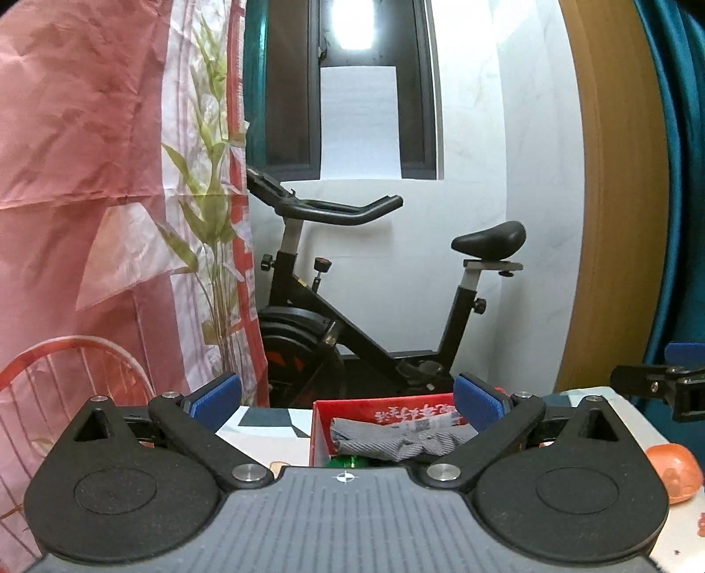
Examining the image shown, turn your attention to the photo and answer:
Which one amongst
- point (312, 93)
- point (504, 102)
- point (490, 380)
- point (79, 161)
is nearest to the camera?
point (79, 161)

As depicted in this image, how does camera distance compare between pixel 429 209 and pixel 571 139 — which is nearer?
pixel 571 139

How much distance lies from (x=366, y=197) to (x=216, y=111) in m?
0.70

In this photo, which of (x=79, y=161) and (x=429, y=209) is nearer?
(x=79, y=161)

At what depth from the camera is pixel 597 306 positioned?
658 mm

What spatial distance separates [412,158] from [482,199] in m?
0.35

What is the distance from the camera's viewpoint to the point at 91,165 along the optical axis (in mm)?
292

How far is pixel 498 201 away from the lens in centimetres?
118.5

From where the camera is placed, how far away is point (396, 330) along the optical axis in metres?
1.34

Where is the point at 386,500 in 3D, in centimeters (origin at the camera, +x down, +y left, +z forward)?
(3.7, -0.7, 5.2)

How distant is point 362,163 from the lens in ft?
4.28

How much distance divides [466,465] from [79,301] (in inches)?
16.32

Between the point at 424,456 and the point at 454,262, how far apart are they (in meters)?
0.96

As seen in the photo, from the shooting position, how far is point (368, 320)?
134.0 cm

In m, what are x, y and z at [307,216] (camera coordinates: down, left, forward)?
(-0.190, 0.093, 0.764)

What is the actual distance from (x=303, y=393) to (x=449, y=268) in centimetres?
73.5

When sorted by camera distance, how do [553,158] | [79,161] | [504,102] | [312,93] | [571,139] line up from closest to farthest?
[79,161] → [571,139] → [553,158] → [504,102] → [312,93]

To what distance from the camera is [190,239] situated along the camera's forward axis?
0.58 metres

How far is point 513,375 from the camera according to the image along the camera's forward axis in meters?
1.14

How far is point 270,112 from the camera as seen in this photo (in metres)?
1.32

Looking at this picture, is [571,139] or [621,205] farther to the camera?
[571,139]

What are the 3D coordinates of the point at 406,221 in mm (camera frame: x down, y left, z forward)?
(-291, -229, 1233)

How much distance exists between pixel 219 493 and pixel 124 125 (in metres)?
0.49
